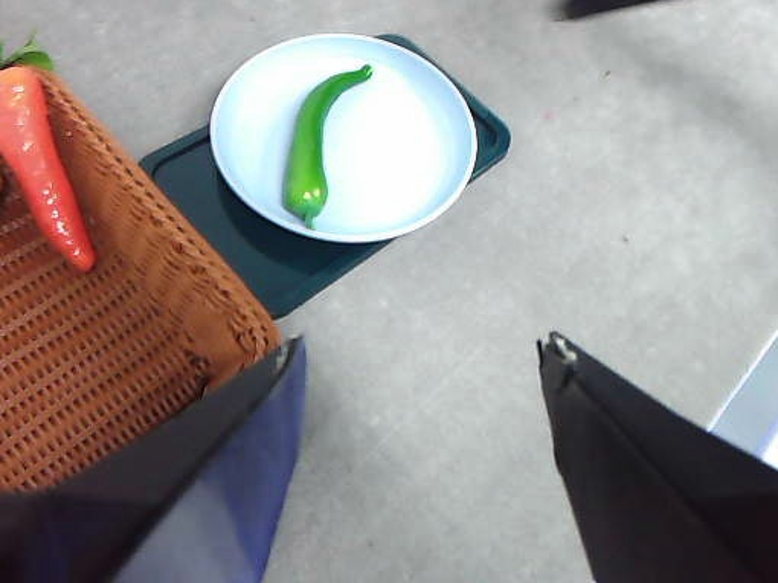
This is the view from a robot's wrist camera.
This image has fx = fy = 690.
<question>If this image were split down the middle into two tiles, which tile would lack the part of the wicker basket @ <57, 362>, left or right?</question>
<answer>right</answer>
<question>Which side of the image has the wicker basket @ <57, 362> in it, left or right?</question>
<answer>left</answer>
